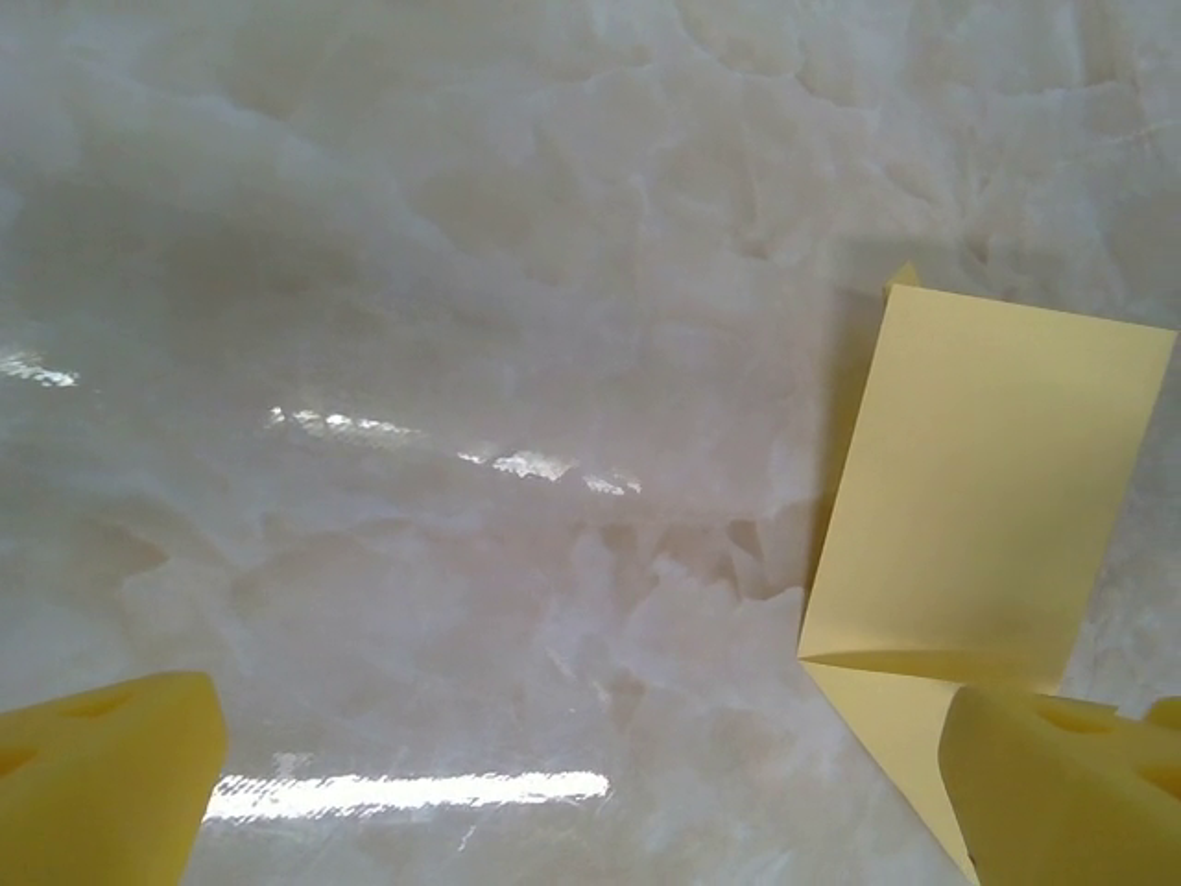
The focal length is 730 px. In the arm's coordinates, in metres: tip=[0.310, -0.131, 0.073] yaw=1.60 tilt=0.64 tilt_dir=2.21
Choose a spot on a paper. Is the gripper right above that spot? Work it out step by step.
Paper: pixel (978, 501)
Spot straight below the gripper: (428, 592)
Offset right in the image ~ 0.133 m
Offset up in the image ~ 0.012 m
Image right, in the arm's axes = (cos(yaw), sin(yaw)) = (cos(1.60), sin(1.60)) = (-0.029, 1.000)
Image up, in the arm's axes = (-sin(yaw), cos(yaw)) = (-1.000, -0.029)
Move = offset right * image right + offset up * image up = 0.133 * (-0.029, 1.000) + 0.012 * (-1.000, -0.029) = (-0.016, 0.133) m
Target = tip + move = (0.310, -0.131) + (-0.016, 0.133) = (0.294, 0.002) m
Distance to move = sqrt((-0.016)**2 + 0.133**2) = 0.134 m
Lined up (within 0.02 m)? 0.134 >= 0.02, so no
